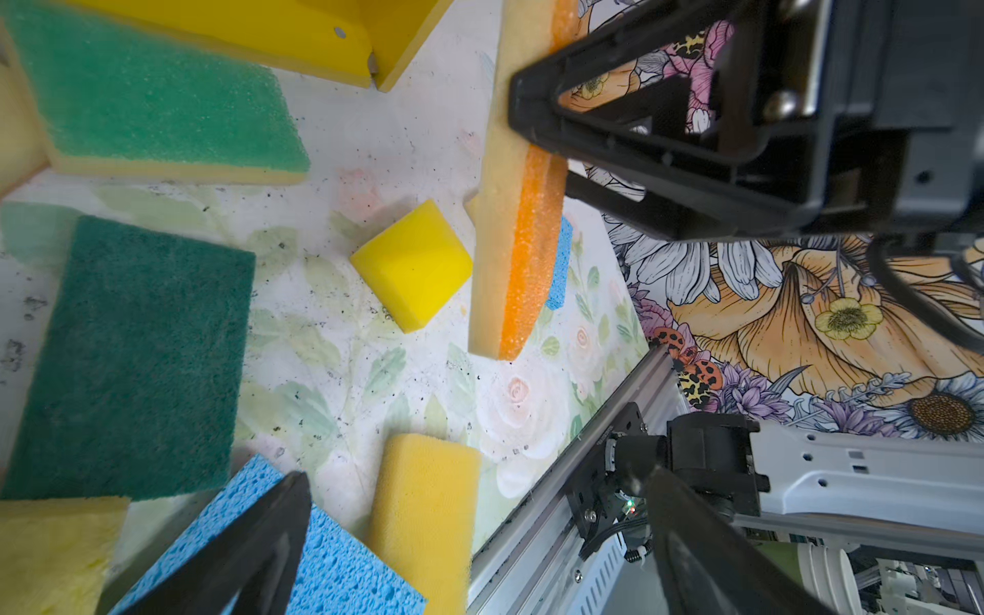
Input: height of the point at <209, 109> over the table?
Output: Approx. 2.9 centimeters
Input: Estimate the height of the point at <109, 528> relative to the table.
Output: Approx. 3.5 centimeters
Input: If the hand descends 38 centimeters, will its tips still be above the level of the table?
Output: No
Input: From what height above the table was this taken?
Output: Approx. 23.8 centimeters
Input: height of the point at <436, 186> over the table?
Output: Approx. 0.0 centimeters
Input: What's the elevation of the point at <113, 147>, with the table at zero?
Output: Approx. 3.7 centimeters
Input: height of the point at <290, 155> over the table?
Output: Approx. 2.2 centimeters
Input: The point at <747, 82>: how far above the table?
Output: Approx. 23.7 centimeters
